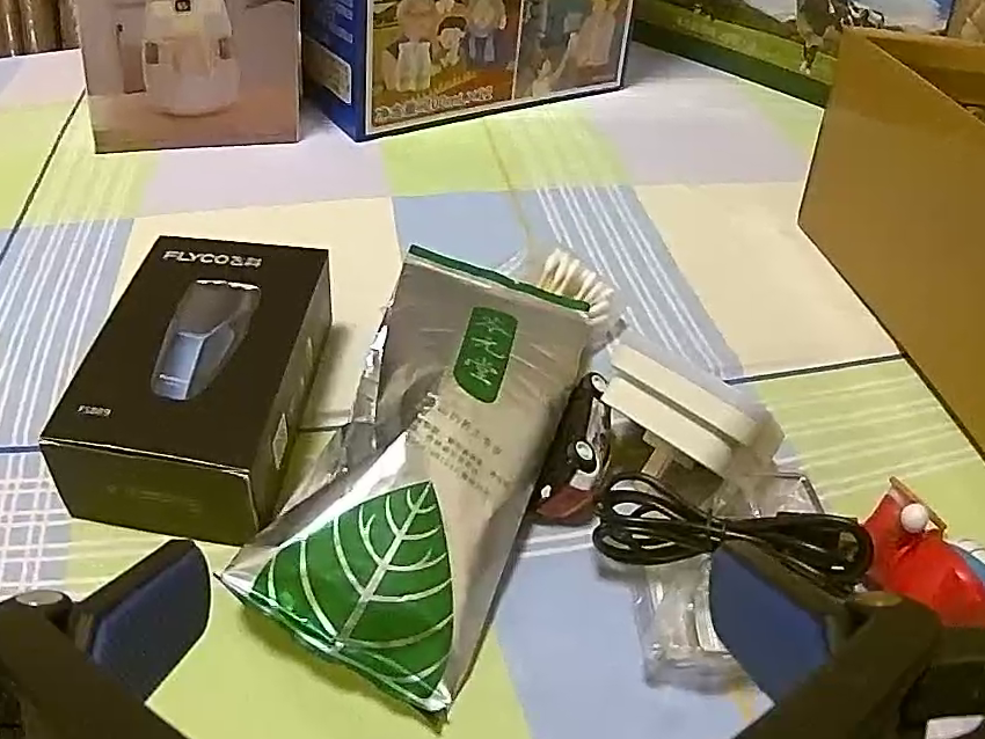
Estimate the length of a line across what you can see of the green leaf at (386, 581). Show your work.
Actual span ≈ 6.0 cm
Opposite edges: (339, 659), (438, 497)
Apparent span = sqrt((438 - 339)^2 + (659 - 497)^2) = 190 px
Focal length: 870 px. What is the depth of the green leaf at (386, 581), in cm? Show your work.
Depth = focal length * actual span / apparent span = 870 * 6.0 / 190 = 27.5 cm
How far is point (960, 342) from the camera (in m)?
0.357
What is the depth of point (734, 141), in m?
0.577
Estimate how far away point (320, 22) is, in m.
0.524
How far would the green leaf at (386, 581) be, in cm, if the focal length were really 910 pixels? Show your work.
Depth = focal length * actual span / apparent span = 910 * 6.0 / 190 = 28.7 cm
